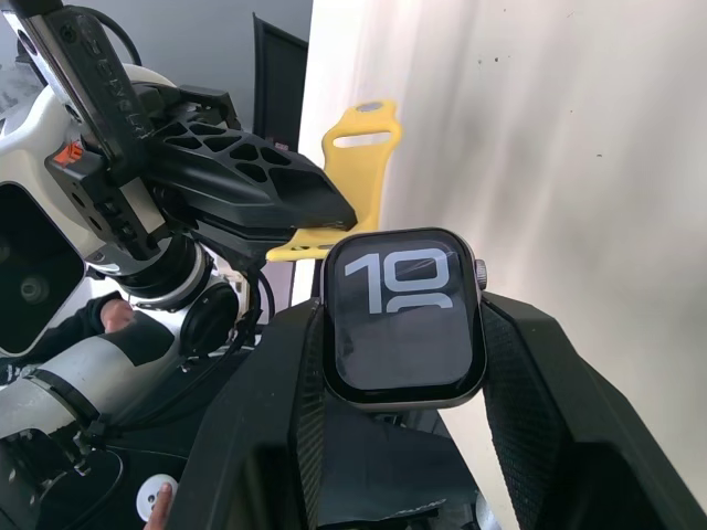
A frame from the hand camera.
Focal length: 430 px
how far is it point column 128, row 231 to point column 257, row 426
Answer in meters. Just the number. 0.104
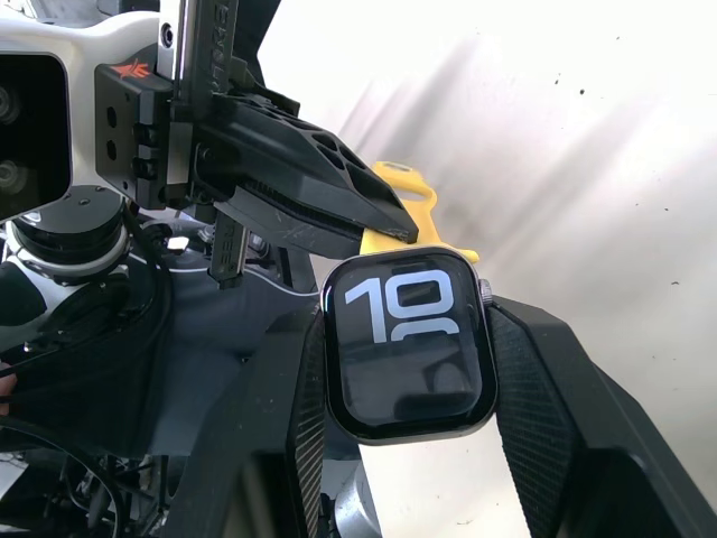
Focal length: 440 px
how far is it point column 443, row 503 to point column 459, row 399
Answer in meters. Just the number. 0.096
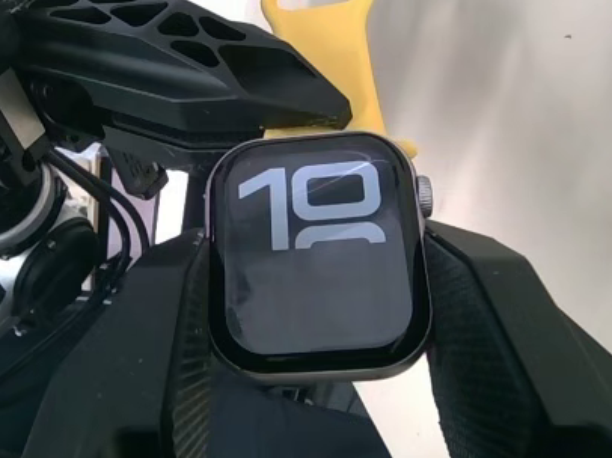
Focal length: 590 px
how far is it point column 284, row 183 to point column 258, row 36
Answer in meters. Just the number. 0.033
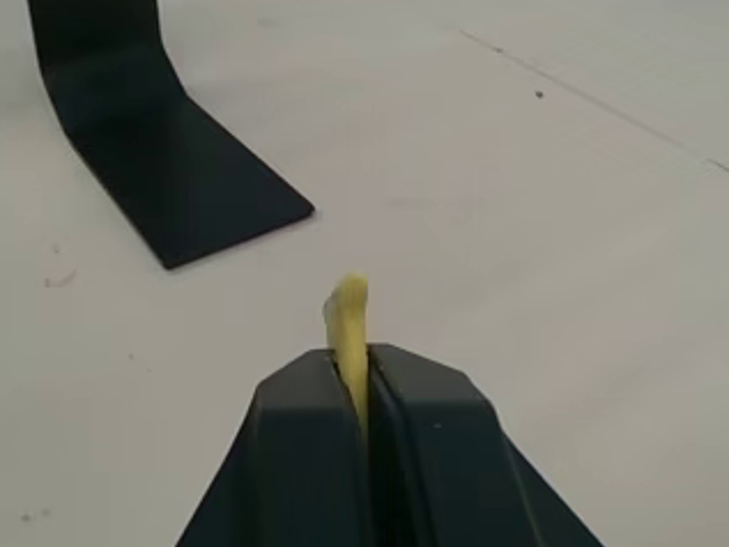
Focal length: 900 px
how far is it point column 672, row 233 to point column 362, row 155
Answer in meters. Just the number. 0.105
